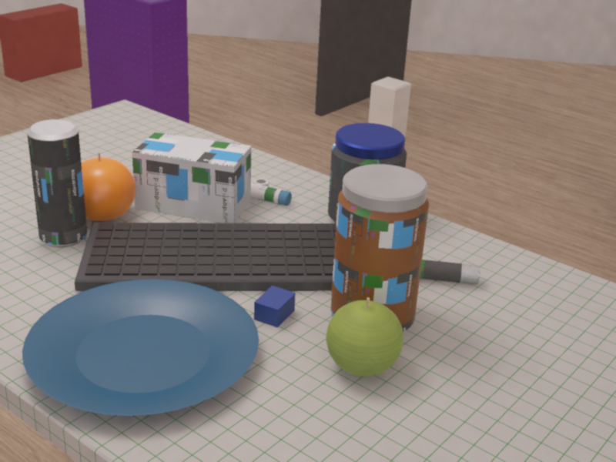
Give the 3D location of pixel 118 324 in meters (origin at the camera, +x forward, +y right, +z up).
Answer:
(0.827, -0.182, -0.090)

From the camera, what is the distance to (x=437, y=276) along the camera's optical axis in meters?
0.92

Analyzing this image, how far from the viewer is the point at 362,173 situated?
0.81 meters

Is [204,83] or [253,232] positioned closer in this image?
[253,232]

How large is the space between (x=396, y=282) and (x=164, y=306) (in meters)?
0.23

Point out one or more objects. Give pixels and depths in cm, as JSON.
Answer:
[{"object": "plate", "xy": [140, 347], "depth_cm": 79.6}, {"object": "battery", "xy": [450, 272], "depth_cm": 92.1}]

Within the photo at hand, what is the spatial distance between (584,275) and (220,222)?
0.41 m

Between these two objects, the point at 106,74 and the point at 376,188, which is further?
the point at 106,74

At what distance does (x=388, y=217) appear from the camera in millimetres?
767

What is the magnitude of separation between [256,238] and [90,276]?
18.8 cm

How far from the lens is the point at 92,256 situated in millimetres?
916

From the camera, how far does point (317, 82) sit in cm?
346.2

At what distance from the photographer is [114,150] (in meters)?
1.21

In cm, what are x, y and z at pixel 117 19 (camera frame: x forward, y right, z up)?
(251.0, -55.5, 61.5)

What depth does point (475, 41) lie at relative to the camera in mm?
4370

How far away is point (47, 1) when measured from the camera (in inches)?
178.15

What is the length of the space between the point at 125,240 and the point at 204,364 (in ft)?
0.75

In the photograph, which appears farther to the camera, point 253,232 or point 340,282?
point 253,232
